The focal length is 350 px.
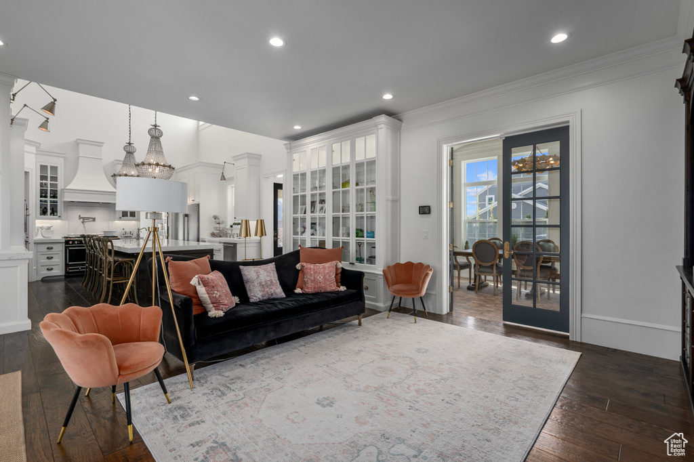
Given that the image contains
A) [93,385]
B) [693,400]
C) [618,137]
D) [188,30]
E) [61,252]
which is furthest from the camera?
[61,252]

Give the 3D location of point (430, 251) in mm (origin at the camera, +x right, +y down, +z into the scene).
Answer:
(1146, 283, 4734)

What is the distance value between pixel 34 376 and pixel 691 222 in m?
5.30

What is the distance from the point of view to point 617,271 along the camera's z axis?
3334 mm

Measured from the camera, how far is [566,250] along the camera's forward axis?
3.69 m

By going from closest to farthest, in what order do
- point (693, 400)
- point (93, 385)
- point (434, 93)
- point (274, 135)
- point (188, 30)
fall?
point (93, 385) → point (693, 400) → point (188, 30) → point (434, 93) → point (274, 135)

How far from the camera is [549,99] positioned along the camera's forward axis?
373 centimetres

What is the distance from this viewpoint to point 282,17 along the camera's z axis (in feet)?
8.75

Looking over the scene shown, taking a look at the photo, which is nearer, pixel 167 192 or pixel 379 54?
pixel 167 192

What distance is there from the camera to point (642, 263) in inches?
126

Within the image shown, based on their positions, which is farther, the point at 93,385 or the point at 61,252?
the point at 61,252

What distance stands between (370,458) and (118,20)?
3487 millimetres

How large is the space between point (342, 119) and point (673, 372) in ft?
15.1

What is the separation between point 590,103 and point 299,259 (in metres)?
3.54

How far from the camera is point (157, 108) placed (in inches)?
185

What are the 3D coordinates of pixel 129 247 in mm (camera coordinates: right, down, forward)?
(-3215, 245, 5102)

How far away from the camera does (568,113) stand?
3.59 metres

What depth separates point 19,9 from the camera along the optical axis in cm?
254

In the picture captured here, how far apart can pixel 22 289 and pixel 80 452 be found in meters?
3.00

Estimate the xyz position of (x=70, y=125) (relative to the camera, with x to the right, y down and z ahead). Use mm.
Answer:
(-7015, -2677, 8781)

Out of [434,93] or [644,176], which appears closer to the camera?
[644,176]

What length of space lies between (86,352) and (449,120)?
4372mm

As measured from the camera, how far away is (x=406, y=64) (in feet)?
11.3
